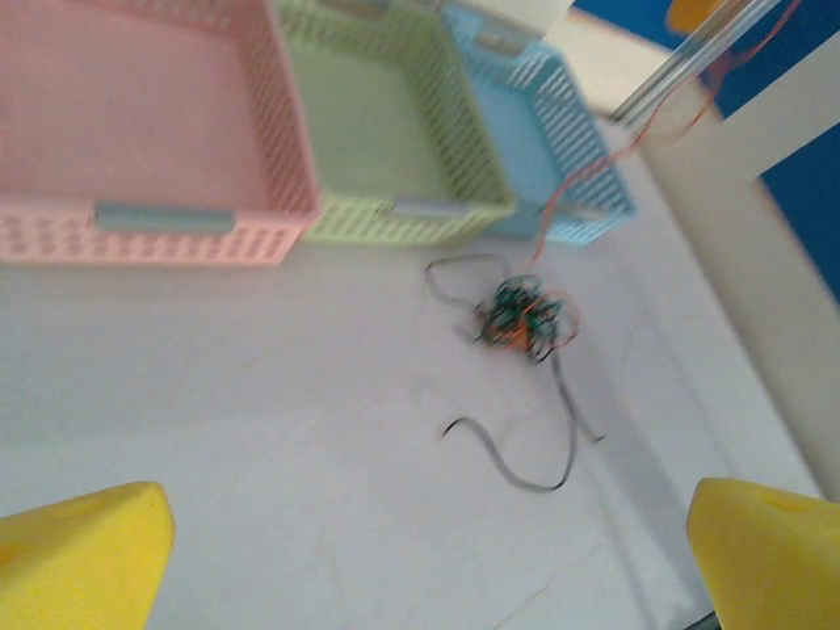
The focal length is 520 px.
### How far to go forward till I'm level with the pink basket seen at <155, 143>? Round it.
38 cm more.

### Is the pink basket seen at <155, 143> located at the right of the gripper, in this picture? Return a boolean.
false

